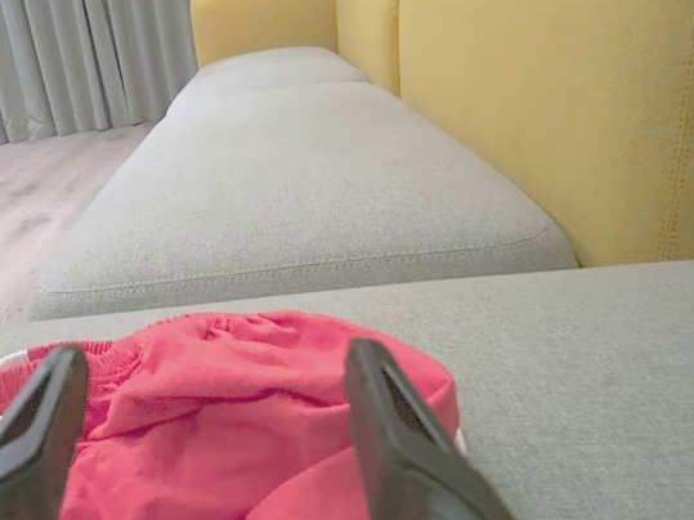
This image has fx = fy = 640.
I need the actual distance from the spot at pixel (131, 502) to the spot at pixel (576, 75), not the on-screen one.
(A) 142.5 cm
(B) 94.4 cm
(C) 62.6 cm
(C) 62.6 cm
Depth reading at the spot at pixel (488, 439)?
(A) 44.4 cm
(B) 69.9 cm
(C) 28.2 cm
(C) 28.2 cm
Which is the far one, the spot at pixel (576, 75) or the spot at pixel (131, 502)?
(A) the spot at pixel (131, 502)
(B) the spot at pixel (576, 75)
(B) the spot at pixel (576, 75)
Give me the depth of the spot at pixel (287, 192).
(A) 71.9 cm
(B) 35.7 cm
(A) 71.9 cm
Depth estimate for the spot at pixel (344, 104), please.
(A) 203.8 cm
(B) 123.0 cm
(B) 123.0 cm
What depth does the camera see the spot at pixel (251, 5) at?
(A) 972.3 cm
(B) 414.4 cm
(C) 634.7 cm
(D) 270.5 cm
(D) 270.5 cm
